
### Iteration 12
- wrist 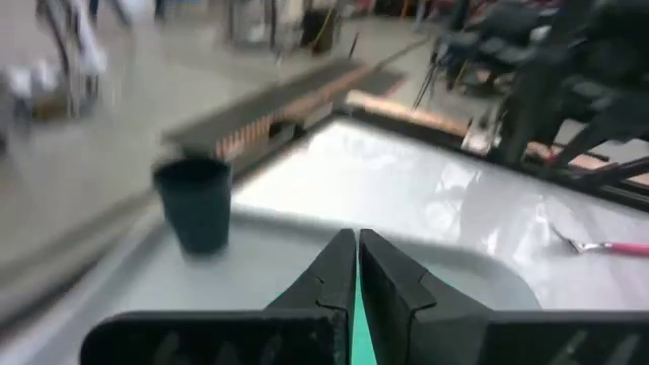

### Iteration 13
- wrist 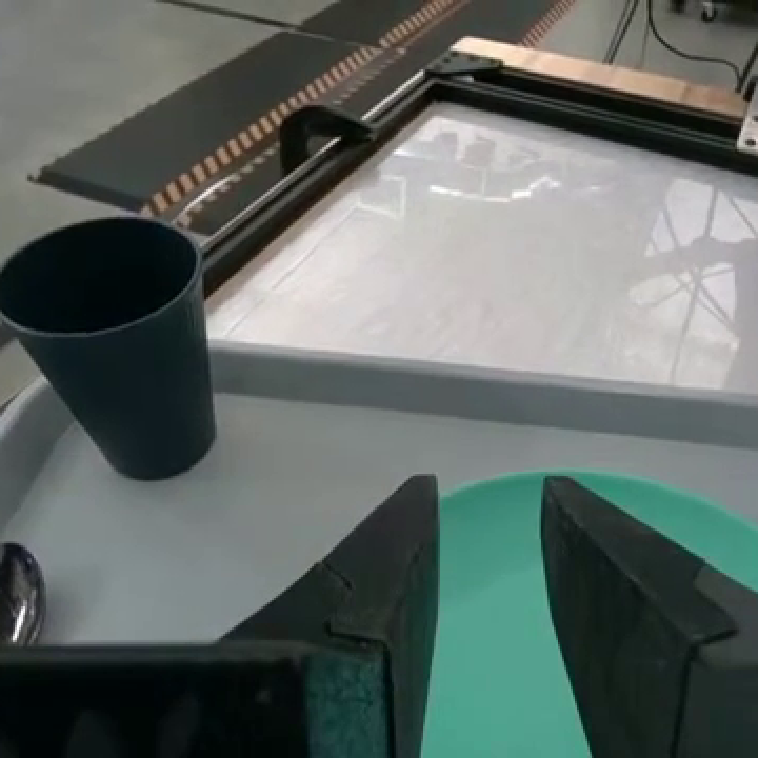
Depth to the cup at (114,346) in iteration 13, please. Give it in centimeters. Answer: 27.4 centimeters
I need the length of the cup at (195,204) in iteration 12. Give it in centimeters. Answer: 11.6 centimeters
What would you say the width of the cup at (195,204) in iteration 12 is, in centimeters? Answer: 6.7 centimeters
